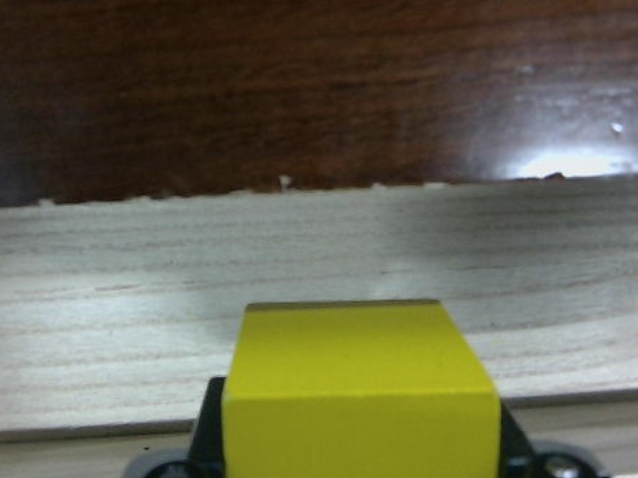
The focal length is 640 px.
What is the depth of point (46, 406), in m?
0.229
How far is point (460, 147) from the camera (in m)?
0.124
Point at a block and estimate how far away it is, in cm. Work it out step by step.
Position in the image: (362, 404)
Edge pixels: (223, 404), (499, 404)
Span in the image = 499 - 223 = 276 px
Actual span ≈ 4.9 cm
Depth = focal length * actual span / span in the image = 640 * 4.9 / 276 = 11.4 cm
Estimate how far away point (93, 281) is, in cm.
22.1
